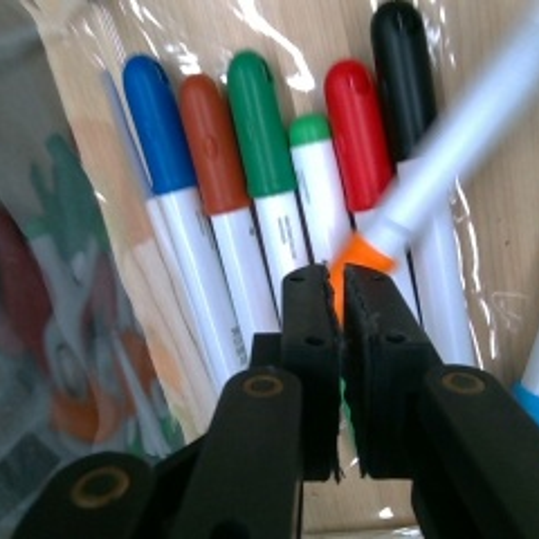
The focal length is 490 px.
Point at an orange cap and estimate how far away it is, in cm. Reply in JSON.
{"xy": [203, 108], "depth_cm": 15.8}
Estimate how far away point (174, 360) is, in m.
0.205
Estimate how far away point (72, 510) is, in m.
0.051
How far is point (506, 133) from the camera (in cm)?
15.5
